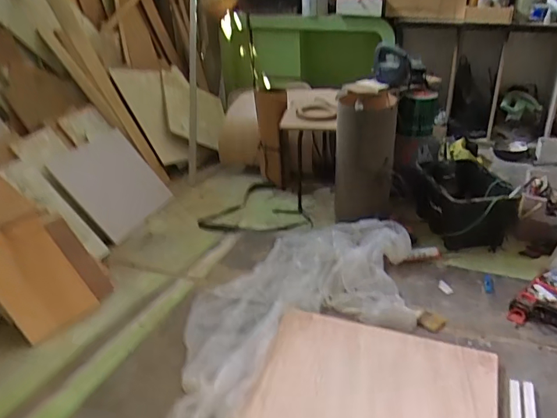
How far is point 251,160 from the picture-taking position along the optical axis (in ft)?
9.080

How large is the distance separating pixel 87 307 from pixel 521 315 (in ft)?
4.837

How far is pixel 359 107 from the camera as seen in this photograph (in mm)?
1677

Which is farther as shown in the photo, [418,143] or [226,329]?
[418,143]

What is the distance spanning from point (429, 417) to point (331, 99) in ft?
4.757

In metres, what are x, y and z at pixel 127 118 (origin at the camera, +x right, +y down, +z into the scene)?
(-0.785, -0.474, 2.528)

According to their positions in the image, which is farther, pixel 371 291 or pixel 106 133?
pixel 106 133

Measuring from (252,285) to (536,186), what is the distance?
1.193 metres

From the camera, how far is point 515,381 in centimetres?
128.1

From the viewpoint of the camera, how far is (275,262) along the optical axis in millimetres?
1790

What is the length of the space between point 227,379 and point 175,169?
1.586 meters

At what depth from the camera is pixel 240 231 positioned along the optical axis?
2.138m

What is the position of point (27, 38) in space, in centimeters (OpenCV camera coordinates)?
(-120.6, -82.4, 236.2)

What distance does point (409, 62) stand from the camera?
1925 mm

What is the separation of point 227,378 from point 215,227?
3.058 feet

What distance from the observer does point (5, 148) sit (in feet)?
6.326

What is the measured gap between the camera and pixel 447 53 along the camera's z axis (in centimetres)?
221.3

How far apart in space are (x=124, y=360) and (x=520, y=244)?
1516mm

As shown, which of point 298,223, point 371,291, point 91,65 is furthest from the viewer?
point 91,65

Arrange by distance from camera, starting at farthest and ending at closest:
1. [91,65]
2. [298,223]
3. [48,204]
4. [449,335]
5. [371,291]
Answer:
[91,65] > [298,223] > [48,204] > [371,291] > [449,335]

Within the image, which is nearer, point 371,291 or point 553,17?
point 371,291

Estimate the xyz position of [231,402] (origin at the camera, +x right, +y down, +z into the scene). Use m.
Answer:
(-0.123, 0.518, 1.267)

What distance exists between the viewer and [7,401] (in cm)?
140.2
